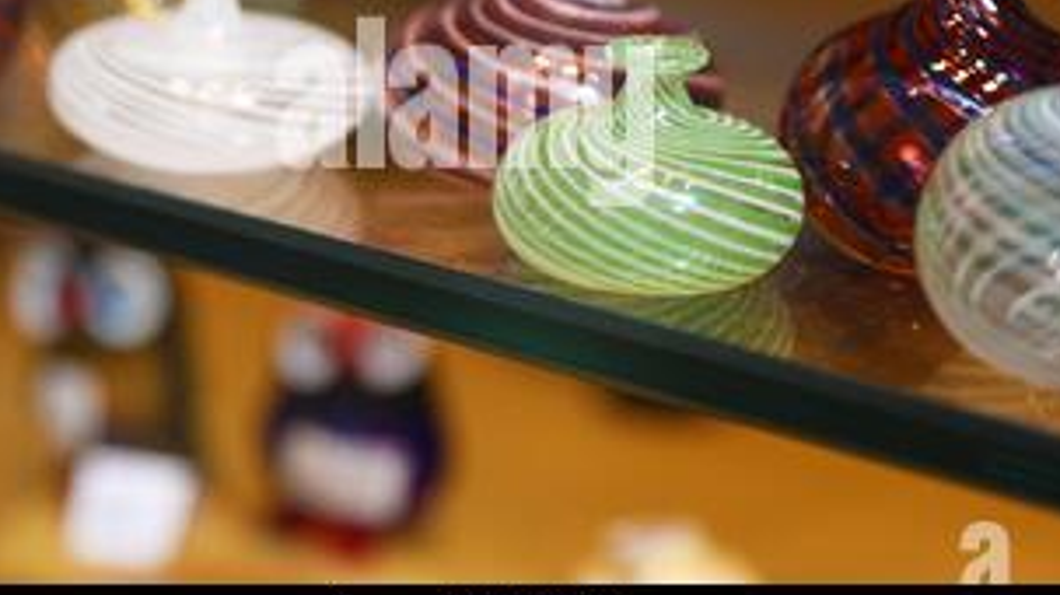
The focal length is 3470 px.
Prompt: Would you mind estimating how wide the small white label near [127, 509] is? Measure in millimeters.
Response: To grasp the small white label near [127, 509], the gripper must open about 41 mm.

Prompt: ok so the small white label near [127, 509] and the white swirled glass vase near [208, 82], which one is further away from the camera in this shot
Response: When the small white label near [127, 509] and the white swirled glass vase near [208, 82] are compared by camera distance, the farther is the small white label.

